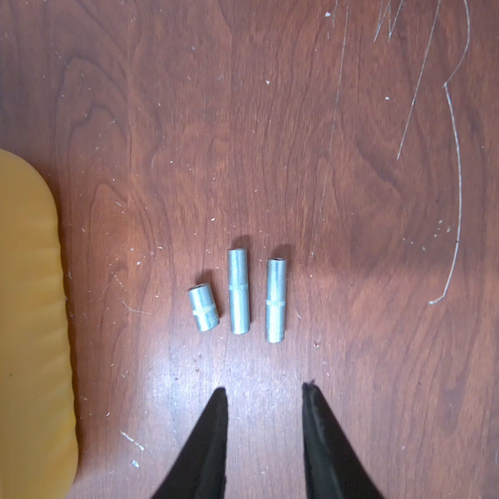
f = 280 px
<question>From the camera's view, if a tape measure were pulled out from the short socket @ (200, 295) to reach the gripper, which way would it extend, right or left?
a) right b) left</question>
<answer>a</answer>
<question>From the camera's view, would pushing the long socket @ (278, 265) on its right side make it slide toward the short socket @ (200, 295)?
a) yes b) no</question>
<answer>a</answer>
